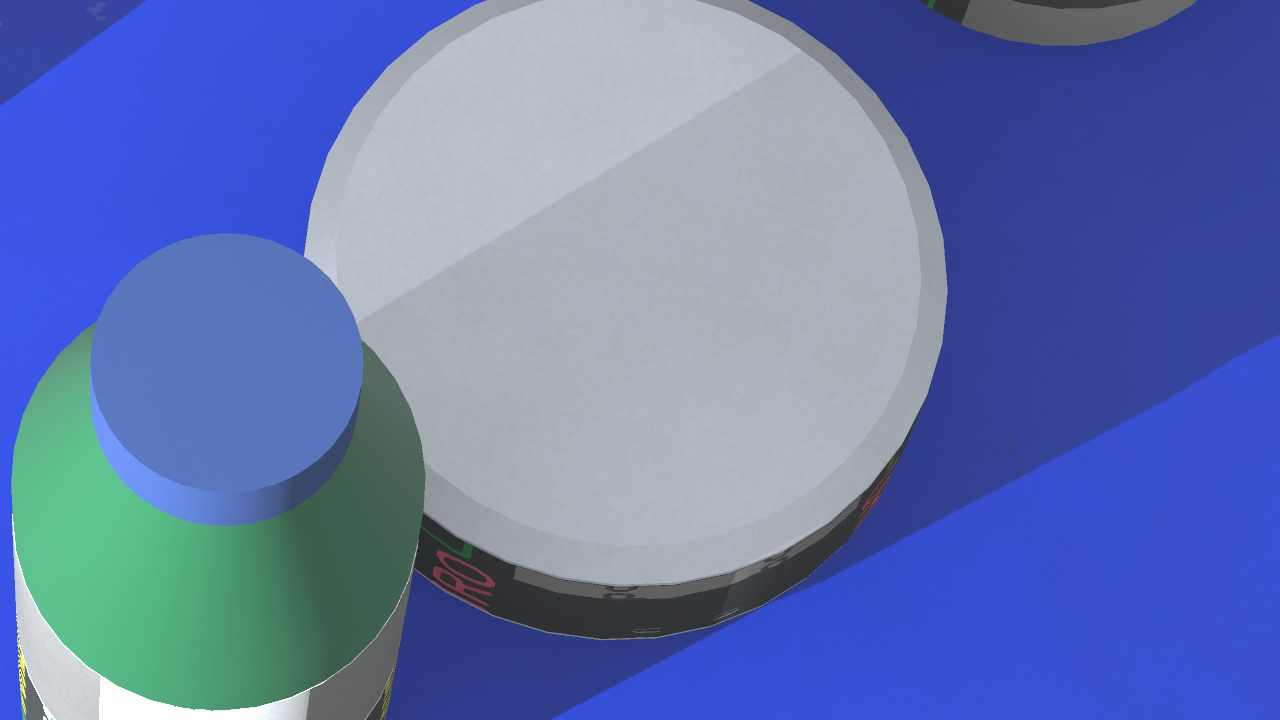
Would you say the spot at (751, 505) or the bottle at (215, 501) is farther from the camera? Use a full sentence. Of the spot at (751, 505) and the bottle at (215, 501), the more remote from the camera is the spot at (751, 505).
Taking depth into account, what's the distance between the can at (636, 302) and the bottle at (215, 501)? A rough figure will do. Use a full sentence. The distance separating the can at (636, 302) and the bottle at (215, 501) is roughly 134mm.
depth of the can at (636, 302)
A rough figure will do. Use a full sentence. In this image, the depth of the can at (636, 302) is roughly 776mm.
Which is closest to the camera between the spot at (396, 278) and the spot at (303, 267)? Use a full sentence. Between the spot at (396, 278) and the spot at (303, 267), the lens is nearest to the spot at (303, 267).
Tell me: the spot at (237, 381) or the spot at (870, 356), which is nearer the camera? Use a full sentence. Between the spot at (237, 381) and the spot at (870, 356), the one closer to the camera is the spot at (237, 381).
